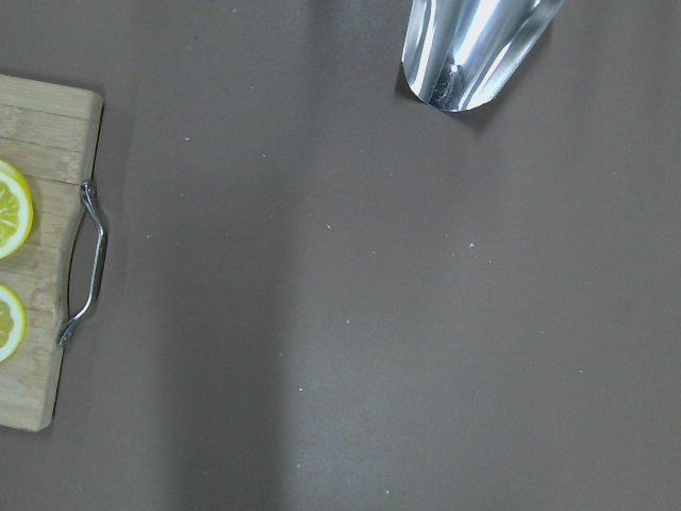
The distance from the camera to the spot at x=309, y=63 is 35cm.
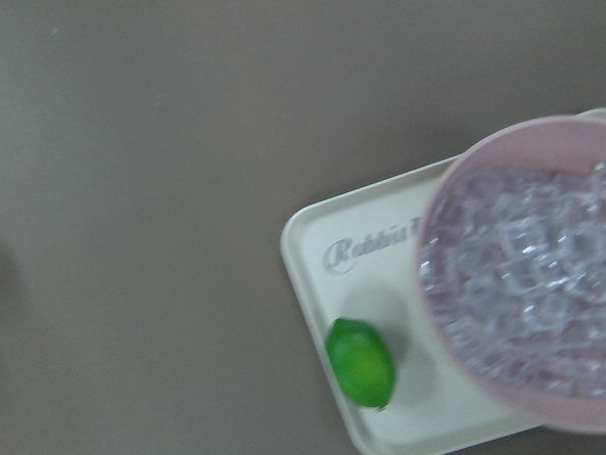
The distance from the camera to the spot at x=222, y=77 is 42cm.
